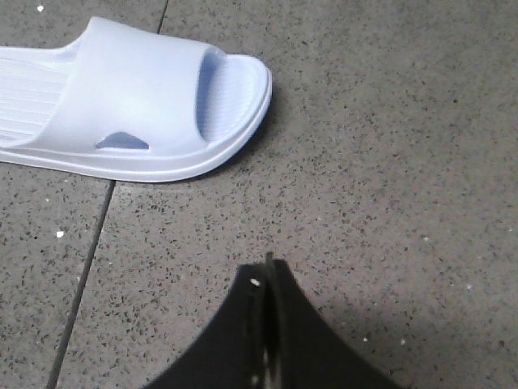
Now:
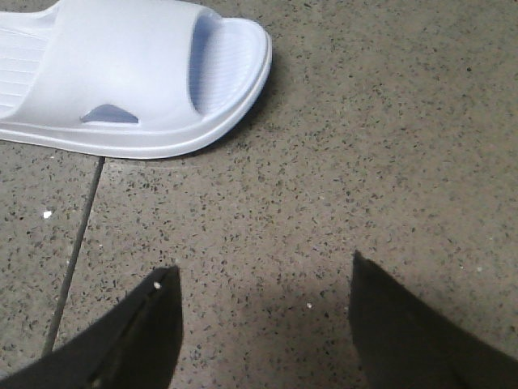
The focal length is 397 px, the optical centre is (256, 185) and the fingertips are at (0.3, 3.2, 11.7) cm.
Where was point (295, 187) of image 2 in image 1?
[294, 209]
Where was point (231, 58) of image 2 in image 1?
[234, 91]
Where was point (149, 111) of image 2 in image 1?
[159, 138]
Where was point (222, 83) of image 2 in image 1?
[226, 113]
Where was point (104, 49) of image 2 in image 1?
[119, 82]
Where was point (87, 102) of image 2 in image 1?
[102, 130]
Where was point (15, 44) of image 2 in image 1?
[36, 77]
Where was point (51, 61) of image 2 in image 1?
[71, 93]
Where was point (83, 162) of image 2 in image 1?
[95, 185]
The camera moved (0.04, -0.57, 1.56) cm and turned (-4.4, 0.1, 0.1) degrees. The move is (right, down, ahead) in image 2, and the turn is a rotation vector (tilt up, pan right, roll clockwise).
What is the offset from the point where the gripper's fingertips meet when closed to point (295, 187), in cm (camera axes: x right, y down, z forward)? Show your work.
In image 1: (294, 209)
Lens distortion: small
With the camera's turn undone = (294, 209) rotated by (4.4, -0.1, -0.1) degrees = (293, 178)
Shift in y = 178 - 187 = -9 px, too small to triangulate
Depth by eye ≈ 23.9 cm
Right of the camera = (x - centre x) * depth / focal length = (295 - 256) * 23.9 / 397 = 2.3 cm
Down from the camera = (y - centre y) * depth / focal length = (187 - 185) * 23.9 / 397 = 0.1 cm
Offset = (right, down, depth) - fingertips = (2.3, 0.1, 23.9) - (0.3, 3.2, 11.7) = (2.0, -3.1, 12.2) cm
Between the fingers? no
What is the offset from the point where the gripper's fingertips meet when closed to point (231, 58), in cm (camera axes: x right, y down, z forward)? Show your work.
In image 1: (234, 91)
Lens distortion: small
With the camera's turn undone = (234, 91) rotated by (4.4, -0.1, -0.1) degrees = (233, 58)
Shift in x = 233 - 231 = 2 px, too small to triangulate
Depth by eye ≈ 25.2 cm
Right of the camera = (x - centre x) * depth / focal length = (231 - 256) * 25.2 / 397 = -1.6 cm
Down from the camera = (y - centre y) * depth / focal length = (58 - 185) * 25.2 / 397 = -8.1 cm
Offset = (right, down, depth) - fingertips = (-1.6, -8.1, 25.2) - (0.3, 3.2, 11.7) = (-1.9, -11.3, 13.5) cm
Between the fingers? no
